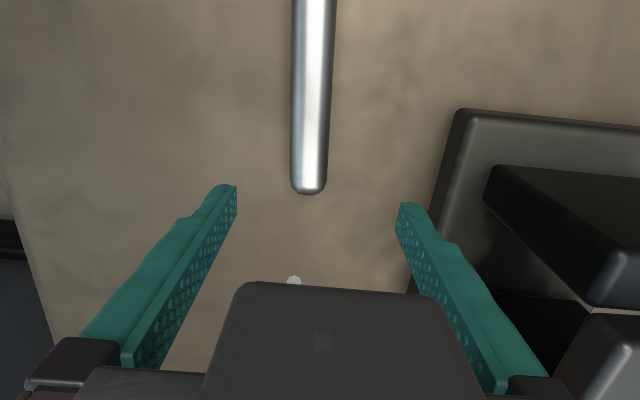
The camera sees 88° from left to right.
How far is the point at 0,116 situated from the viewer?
0.745 feet

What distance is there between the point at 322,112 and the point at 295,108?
1.6 cm

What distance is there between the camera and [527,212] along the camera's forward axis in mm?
168

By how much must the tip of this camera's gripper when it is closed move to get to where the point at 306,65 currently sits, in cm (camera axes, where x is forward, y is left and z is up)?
(2.0, 0.7, 8.0)

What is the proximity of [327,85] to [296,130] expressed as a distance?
0.032 metres

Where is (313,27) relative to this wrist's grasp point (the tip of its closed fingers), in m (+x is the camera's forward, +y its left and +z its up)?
(0.012, 0.002, 0.098)

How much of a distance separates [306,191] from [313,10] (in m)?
0.105

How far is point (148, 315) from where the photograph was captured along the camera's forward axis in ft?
0.272

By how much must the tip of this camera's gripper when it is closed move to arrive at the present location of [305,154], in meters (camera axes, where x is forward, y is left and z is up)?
(0.042, 0.008, 0.033)

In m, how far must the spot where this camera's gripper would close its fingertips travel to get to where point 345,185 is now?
0.082

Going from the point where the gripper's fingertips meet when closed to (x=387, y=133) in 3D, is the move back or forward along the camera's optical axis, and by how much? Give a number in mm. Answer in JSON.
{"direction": "forward", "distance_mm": 62}

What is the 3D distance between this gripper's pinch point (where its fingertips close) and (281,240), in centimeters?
10.7

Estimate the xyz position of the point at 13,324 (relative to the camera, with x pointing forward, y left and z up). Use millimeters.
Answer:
(938, 862, -350)

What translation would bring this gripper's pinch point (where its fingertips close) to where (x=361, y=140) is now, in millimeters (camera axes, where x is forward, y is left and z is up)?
(64, -30, 46)

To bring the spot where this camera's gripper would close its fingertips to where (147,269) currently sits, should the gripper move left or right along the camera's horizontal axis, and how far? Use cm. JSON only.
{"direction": "left", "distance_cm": 5.0}

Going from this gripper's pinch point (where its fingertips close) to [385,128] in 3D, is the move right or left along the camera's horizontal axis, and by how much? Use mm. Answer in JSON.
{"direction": "right", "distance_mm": 46}

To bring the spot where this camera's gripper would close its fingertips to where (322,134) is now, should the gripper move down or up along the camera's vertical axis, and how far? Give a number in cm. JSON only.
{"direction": "up", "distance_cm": 4.5}

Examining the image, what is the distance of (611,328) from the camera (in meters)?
0.115

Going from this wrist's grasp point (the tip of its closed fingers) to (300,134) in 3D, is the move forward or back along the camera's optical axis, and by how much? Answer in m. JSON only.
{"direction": "forward", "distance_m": 0.037}

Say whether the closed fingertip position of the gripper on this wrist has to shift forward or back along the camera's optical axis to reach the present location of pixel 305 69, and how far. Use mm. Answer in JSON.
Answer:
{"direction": "forward", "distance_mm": 21}
